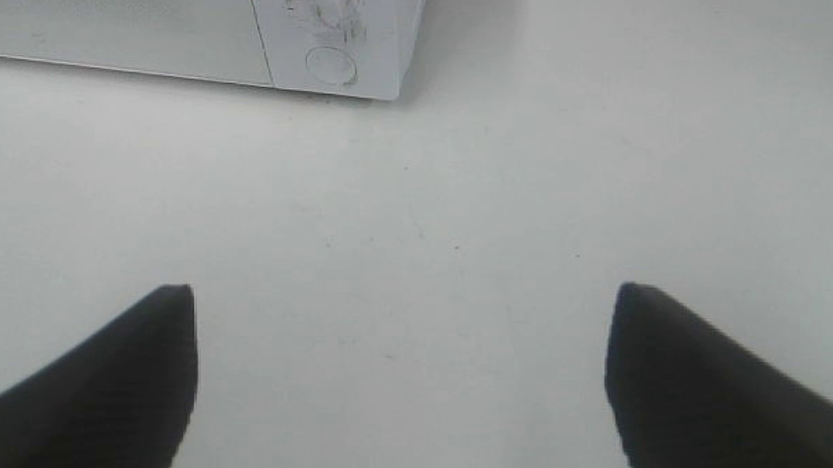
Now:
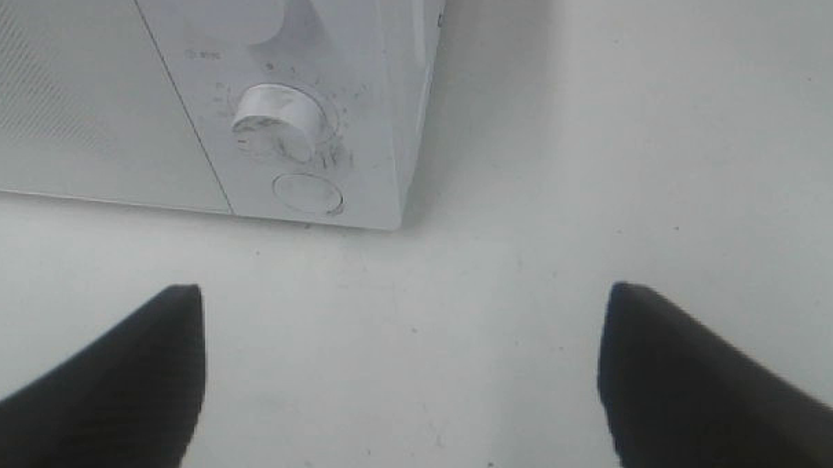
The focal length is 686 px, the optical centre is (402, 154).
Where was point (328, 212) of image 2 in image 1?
[345, 83]
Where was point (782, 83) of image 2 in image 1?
[696, 14]
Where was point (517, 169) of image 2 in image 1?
[488, 68]
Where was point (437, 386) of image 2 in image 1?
[422, 203]
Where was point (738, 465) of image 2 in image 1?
on the gripper
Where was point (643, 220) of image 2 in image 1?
[581, 103]
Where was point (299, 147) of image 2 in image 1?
[331, 13]
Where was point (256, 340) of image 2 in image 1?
[290, 174]
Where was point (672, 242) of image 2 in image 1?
[601, 118]
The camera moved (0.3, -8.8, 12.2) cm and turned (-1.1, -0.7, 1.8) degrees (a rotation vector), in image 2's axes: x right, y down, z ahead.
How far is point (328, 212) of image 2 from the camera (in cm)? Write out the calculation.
In image 1: (345, 83)
Lens distortion: small
Without the rotation = (345, 83) rotated by (1.1, 0.7, -1.8) degrees = (351, 71)
Parallax in y = 71 - 212 = -141 px
Pixels from centre = 71 - 154 = -83 px
Depth = (focal length * move down - pixels from centre * move ahead) / parallax = (686 * (-8.8) - (-83) * 12.2) / (-141) = (-6036.8 - (-1012.6)) / (-141) = -5024.2 / (-141) = 35.6 cm
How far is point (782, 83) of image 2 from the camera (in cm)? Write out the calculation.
In image 1: (696, 14)
Lens distortion: small
Without the rotation = (696, 14) rotated by (1.1, 0.7, -1.8) degrees = (702, -10)
Parallax in y = -10 - 83 = -93 px
Pixels from centre = -10 - 154 = -164 px
Depth = (focal length * move down - pixels from centre * move ahead) / parallax = (686 * (-8.8) - (-164) * 12.2) / (-93) = (-6036.8 - (-2000.8)) / (-93) = -4036 / (-93) = 43.4 cm
